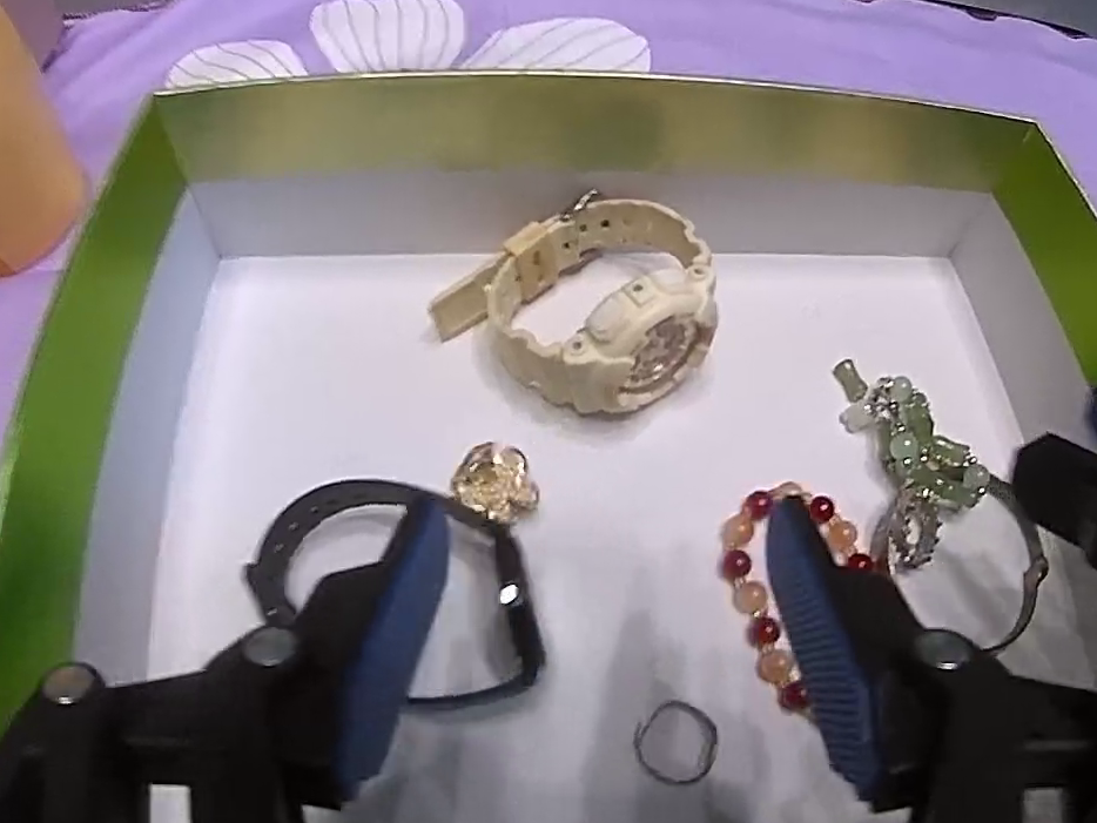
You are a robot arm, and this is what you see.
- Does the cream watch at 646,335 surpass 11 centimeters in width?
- No.
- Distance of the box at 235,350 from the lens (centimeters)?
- The camera is 20.2 centimeters from the box at 235,350.
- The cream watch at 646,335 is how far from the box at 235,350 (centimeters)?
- It's about 12.6 centimeters.
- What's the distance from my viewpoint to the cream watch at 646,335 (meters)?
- Close to 0.178 meters.
